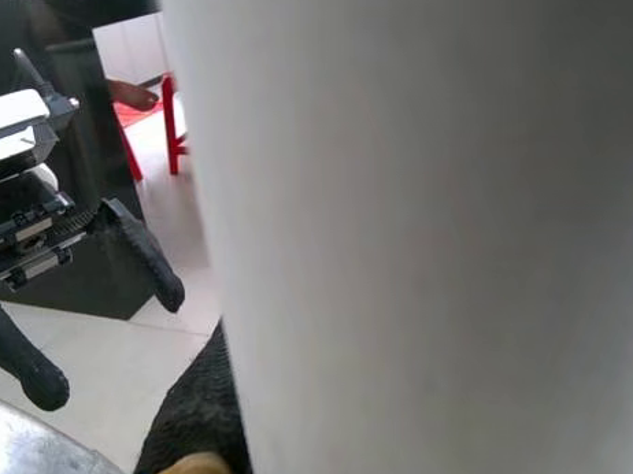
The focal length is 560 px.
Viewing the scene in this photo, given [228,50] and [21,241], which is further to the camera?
[21,241]

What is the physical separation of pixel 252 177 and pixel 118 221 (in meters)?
0.26

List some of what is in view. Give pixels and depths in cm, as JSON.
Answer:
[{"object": "leg", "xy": [498, 223], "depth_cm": 4.7}]

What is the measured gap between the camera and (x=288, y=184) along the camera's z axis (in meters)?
0.05

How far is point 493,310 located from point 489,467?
19 mm

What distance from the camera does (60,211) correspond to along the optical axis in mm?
289

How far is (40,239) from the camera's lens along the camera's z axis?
0.29 meters

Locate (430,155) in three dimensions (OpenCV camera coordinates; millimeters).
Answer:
(10, -7, 46)

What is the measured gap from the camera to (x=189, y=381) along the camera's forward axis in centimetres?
7.3

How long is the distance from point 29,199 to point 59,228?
0.068 ft

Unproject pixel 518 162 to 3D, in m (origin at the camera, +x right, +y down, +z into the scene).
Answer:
(0.017, -0.006, 0.045)

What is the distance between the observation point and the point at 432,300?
51 millimetres

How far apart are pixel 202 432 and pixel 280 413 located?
1.2 centimetres

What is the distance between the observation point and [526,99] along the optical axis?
0.04 meters

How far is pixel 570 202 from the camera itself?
4.6 centimetres

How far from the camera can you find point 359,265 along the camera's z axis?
0.169ft

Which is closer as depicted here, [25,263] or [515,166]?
[515,166]
